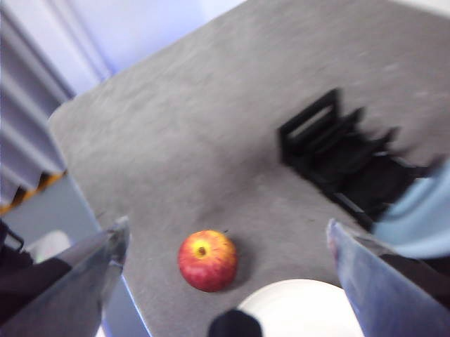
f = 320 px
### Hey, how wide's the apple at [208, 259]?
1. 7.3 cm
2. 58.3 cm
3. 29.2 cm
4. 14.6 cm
1. 7.3 cm

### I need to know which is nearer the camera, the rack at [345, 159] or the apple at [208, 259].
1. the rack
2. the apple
2. the apple

